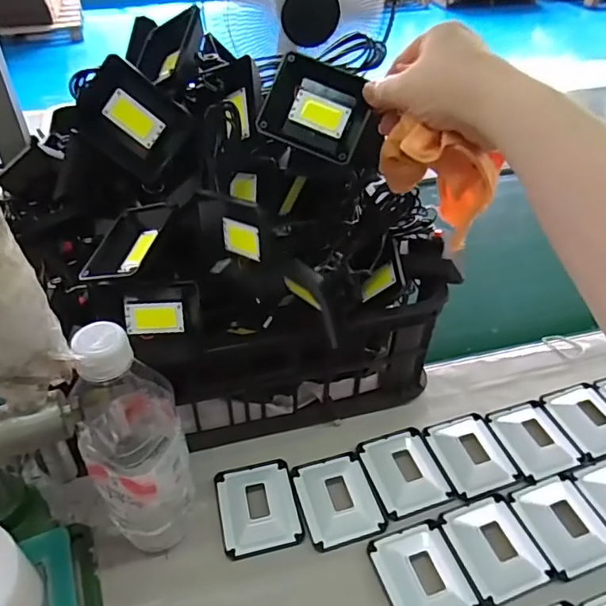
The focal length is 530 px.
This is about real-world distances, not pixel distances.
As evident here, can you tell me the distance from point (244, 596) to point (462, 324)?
0.417 meters

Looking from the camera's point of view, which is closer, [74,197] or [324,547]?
[324,547]

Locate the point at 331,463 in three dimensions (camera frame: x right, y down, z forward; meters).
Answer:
(0.027, 0.153, 0.502)

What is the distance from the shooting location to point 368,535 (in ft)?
1.477

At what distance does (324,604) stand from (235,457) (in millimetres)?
152

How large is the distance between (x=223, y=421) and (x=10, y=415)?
0.263 meters

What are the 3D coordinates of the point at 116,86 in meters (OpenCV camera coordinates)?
(-0.145, -0.168, 0.410)

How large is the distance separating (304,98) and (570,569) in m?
0.437

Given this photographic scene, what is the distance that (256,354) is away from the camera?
47.0 centimetres

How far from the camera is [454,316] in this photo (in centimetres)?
68.2

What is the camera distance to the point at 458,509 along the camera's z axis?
473 millimetres

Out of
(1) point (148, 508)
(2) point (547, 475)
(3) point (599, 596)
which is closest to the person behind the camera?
(1) point (148, 508)

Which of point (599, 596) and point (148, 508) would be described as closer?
point (148, 508)

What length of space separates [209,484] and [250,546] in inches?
2.74

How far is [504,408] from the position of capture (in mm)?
555

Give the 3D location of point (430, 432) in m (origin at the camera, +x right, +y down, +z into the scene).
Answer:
(0.129, 0.131, 0.532)

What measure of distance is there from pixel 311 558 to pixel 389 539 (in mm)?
68

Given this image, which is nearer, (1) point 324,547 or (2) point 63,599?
(2) point 63,599

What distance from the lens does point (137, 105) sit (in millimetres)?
416

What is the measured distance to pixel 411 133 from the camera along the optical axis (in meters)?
0.346

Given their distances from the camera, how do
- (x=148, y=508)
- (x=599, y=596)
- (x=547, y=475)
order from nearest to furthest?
(x=148, y=508) → (x=599, y=596) → (x=547, y=475)

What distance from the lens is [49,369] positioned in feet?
0.863

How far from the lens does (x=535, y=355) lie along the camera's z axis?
0.599 metres
